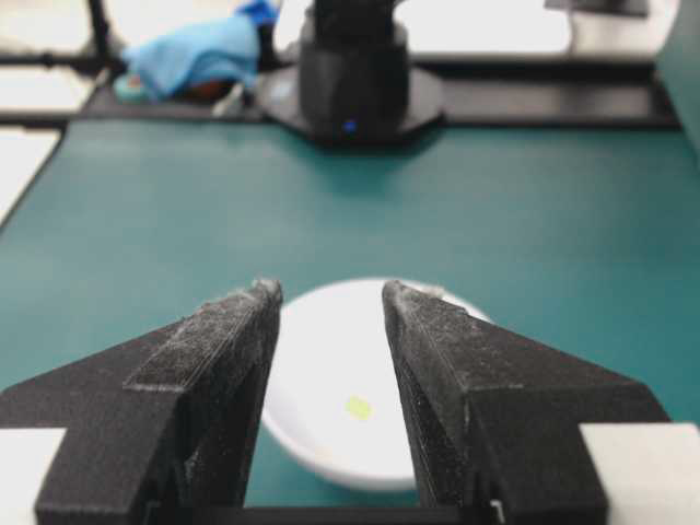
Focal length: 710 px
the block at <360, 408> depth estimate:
44 centimeters.
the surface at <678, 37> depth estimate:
83 centimeters.
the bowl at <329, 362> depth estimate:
46 centimeters.
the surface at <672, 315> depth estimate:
55 centimeters.
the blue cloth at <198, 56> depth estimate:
80 centimeters.
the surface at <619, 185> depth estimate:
71 centimeters.
